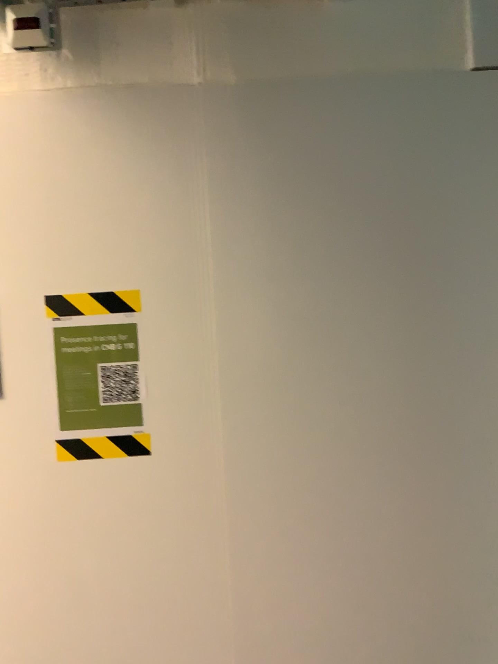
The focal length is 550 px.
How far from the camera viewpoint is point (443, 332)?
1212 mm

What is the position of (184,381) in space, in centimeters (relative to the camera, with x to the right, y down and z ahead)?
(-14, 13, 123)

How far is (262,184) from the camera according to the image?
1208mm

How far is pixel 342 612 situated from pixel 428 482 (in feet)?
1.15

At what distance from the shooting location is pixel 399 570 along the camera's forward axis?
1.23 meters

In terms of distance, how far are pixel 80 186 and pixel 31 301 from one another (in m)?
0.27

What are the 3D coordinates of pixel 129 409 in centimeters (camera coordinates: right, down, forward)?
(-26, 19, 123)

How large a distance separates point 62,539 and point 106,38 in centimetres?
112

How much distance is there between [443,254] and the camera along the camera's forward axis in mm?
1206

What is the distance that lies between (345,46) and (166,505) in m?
1.09

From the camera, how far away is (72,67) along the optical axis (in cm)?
123

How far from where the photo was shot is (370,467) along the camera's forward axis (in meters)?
1.23

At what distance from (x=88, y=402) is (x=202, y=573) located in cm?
46

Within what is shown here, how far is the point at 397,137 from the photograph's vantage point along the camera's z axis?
1199 mm

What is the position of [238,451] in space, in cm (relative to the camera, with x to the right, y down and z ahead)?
(-2, 28, 123)

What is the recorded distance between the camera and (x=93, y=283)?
1220 millimetres

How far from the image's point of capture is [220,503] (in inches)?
48.6

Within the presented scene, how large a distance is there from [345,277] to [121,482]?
67 cm
